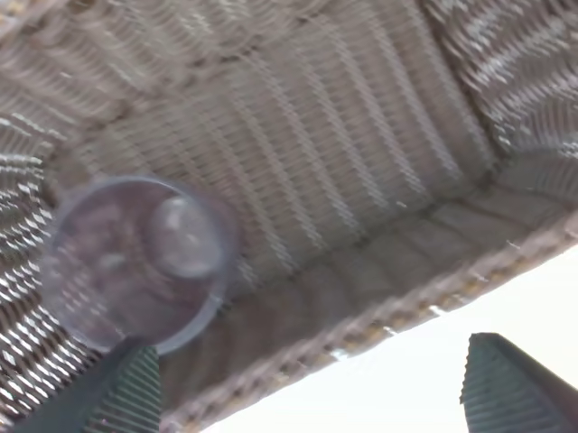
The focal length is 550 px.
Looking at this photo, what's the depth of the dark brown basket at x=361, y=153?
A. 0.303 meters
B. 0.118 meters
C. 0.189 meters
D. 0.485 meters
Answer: A
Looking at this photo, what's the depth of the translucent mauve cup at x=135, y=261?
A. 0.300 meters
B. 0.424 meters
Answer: A
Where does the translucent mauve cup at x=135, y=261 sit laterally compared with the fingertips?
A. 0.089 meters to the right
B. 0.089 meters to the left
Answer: B
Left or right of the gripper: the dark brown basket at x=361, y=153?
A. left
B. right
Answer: B
